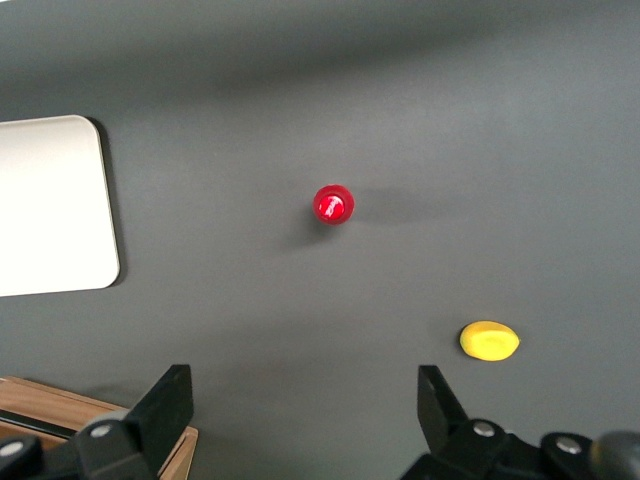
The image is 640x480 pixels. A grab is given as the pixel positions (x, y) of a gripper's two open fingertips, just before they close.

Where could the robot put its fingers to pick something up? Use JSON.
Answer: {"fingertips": [[485, 315], [485, 361]]}

